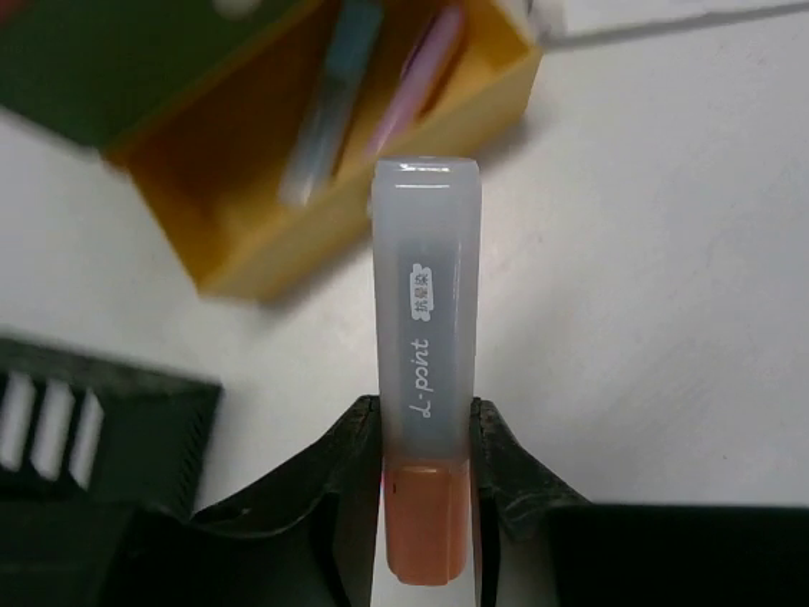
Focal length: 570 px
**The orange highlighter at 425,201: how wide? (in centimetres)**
I'd put it at 2 cm.

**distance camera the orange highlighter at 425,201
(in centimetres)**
11 cm from the camera.

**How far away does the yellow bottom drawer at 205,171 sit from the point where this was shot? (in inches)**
Looks like 12 in.

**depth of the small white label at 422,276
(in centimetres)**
That's 12 cm.

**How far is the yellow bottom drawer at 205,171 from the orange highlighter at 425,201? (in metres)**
roughly 0.25 m

